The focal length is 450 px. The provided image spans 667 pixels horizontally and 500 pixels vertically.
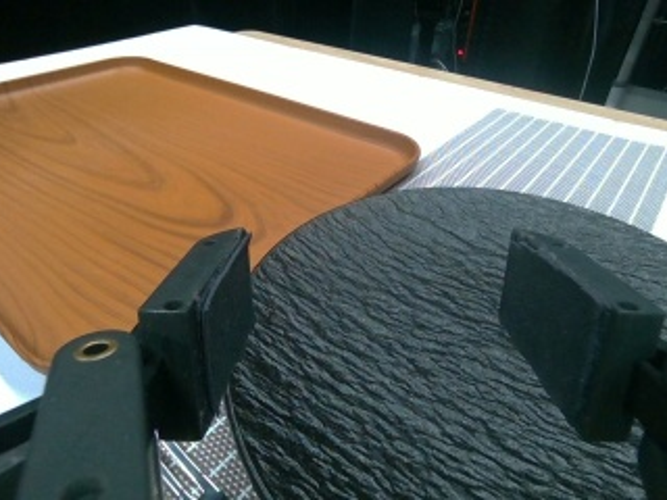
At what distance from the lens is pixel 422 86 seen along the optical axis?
1.521 feet

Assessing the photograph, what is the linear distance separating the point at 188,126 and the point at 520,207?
26.6cm

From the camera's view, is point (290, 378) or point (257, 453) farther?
point (290, 378)

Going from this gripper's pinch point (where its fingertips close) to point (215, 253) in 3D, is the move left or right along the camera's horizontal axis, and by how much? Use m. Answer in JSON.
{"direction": "left", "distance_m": 0.034}

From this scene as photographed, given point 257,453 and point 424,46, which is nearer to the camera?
point 257,453

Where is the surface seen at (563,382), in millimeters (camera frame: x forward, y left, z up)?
(81, -42, -24)

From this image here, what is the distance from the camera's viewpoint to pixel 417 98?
17.07 inches

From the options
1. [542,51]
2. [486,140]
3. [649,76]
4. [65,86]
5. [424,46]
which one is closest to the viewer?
[486,140]

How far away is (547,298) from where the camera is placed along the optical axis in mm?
87

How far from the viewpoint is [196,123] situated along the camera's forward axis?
14.71 inches

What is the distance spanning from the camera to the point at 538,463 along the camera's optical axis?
13.9 centimetres

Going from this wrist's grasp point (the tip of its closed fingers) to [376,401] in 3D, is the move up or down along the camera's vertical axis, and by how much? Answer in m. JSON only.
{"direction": "down", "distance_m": 0.046}

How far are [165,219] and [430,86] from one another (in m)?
0.319

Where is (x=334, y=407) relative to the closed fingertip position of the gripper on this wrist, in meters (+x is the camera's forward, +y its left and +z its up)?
(0.039, 0.010, -0.046)

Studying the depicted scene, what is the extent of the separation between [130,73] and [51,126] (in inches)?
5.50

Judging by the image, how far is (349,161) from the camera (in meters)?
0.319

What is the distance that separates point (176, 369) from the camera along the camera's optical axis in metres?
0.073

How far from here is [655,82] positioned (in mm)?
1380

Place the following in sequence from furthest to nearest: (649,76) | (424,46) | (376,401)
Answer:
(424,46), (649,76), (376,401)

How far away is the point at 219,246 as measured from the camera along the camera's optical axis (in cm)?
9.3

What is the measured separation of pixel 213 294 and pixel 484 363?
0.418 ft

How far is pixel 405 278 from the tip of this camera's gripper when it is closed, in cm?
9.9

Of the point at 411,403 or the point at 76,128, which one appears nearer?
the point at 411,403

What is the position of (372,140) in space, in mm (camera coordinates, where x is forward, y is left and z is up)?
(341, -29, 82)

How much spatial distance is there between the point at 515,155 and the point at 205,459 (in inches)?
11.51

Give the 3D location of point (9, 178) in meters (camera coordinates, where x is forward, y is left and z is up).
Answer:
(0.300, 0.214, 0.047)

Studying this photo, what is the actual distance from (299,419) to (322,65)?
0.461 metres
